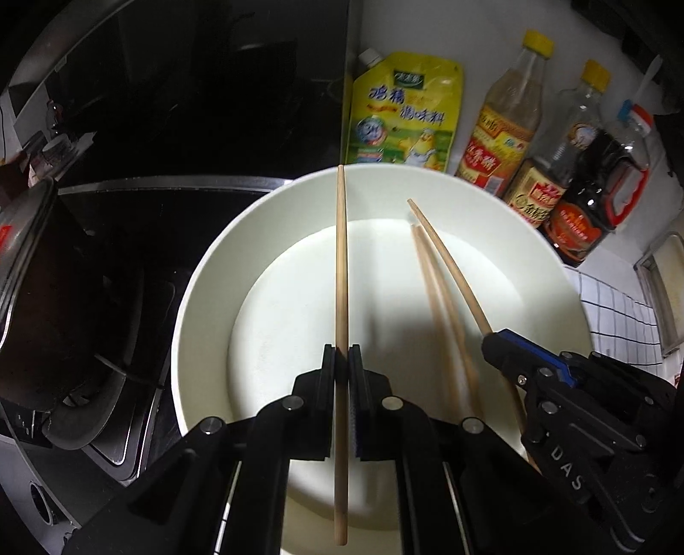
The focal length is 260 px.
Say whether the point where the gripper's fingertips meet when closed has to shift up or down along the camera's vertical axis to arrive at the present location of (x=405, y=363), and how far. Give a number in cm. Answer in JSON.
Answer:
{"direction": "down", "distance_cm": 2.0}

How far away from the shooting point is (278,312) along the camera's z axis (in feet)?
0.628

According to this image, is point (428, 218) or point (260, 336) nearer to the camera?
point (260, 336)

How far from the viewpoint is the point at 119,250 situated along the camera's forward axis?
0.620 ft

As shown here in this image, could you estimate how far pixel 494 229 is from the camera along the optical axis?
20.6 cm

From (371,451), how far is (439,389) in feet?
0.392

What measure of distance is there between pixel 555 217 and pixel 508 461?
1.082ft

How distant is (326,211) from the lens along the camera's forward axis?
0.217 metres

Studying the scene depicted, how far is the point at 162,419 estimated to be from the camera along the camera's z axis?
0.530 feet

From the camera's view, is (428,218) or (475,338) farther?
(428,218)

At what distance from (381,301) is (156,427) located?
0.220 meters

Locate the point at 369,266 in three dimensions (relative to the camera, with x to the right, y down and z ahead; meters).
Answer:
(0.023, -0.017, 0.216)

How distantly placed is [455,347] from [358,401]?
13.4 centimetres

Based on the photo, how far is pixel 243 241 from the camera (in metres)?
0.172

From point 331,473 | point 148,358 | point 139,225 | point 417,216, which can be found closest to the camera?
point 331,473

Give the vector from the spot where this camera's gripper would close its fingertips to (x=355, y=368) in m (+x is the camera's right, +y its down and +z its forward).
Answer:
(0.006, -0.003, -0.034)

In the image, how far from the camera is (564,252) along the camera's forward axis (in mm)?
249

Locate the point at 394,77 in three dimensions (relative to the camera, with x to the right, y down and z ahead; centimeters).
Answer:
(5.9, -22.9, 21.5)

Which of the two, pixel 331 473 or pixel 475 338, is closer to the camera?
pixel 331 473

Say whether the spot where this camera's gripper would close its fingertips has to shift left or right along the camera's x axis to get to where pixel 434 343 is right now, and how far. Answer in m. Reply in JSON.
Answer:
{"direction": "right", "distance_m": 0.070}

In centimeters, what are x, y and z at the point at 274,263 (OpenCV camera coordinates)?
(-5.5, -2.0, 21.1)

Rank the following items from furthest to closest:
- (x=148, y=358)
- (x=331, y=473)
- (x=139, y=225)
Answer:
1. (x=139, y=225)
2. (x=148, y=358)
3. (x=331, y=473)

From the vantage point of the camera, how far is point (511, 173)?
223mm

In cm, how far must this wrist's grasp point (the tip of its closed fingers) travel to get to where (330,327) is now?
5.9

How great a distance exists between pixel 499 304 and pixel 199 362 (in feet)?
0.788

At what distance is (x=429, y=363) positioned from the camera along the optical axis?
177mm

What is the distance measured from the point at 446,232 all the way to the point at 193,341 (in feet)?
0.759
